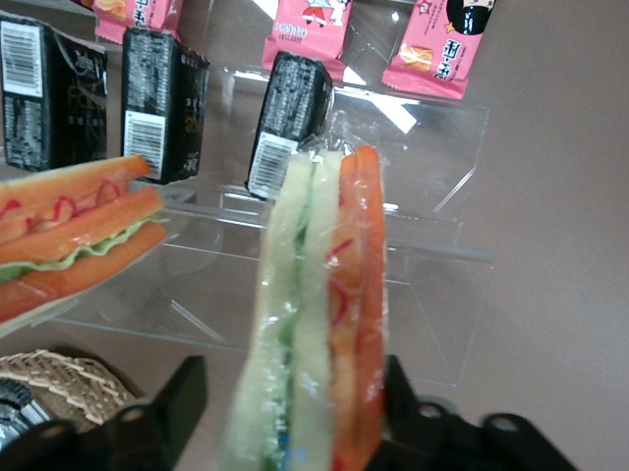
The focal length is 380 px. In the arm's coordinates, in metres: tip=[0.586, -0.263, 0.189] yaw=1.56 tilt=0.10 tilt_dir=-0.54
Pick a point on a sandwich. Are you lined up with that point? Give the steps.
Sandwich: at (315, 323)
Where the gripper would land: (295, 365)
Gap right in the picture ≈ 0.010 m
Gap up in the picture ≈ 0.027 m
Picture right, in the arm's axes = (cos(yaw), sin(yaw)) = (cos(1.56), sin(1.56)) = (0.011, 1.000)
Picture up, in the arm's axes = (-sin(yaw), cos(yaw)) = (-1.000, 0.011)
Move = gap right × picture right + gap up × picture up = 0.010 × (0.011, 1.000) + 0.027 × (-1.000, 0.011) = (-0.027, 0.010) m
Goal = tip + move = (0.586, -0.263) + (-0.027, 0.010) = (0.559, -0.253) m
Distance to move = √((-0.027)² + 0.010²) = 0.029 m
Lined up (within 0.02 m)? 0.029 ≥ 0.02, so no
